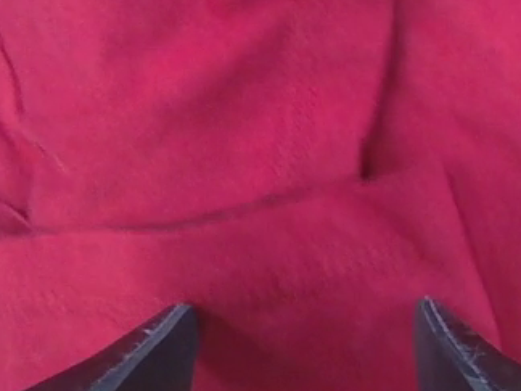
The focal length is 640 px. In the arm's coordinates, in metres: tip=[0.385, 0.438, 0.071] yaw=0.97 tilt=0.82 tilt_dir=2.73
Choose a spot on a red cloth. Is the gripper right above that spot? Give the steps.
Red cloth: pixel (287, 87)
Going straight down, the gripper lands at: (312, 307)
Gap right in the picture ≈ -0.006 m
Gap up in the picture ≈ 0.054 m
Picture right, in the arm's axes = (cos(yaw), sin(yaw)) = (cos(0.97), sin(0.97)) = (0.565, 0.825)
Picture up, in the arm's axes = (-sin(yaw), cos(yaw)) = (-0.825, 0.565)
Move = gap right × picture right + gap up × picture up = -0.006 × (0.565, 0.825) + 0.054 × (-0.825, 0.565) = (-0.048, 0.026) m
Target = tip + move = (0.385, 0.438) + (-0.048, 0.026) = (0.337, 0.464) m
Length of the move = √((-0.048)² + 0.026²) = 0.055 m
Lined up (within 0.02 m)? 0.055 ≥ 0.02, so no
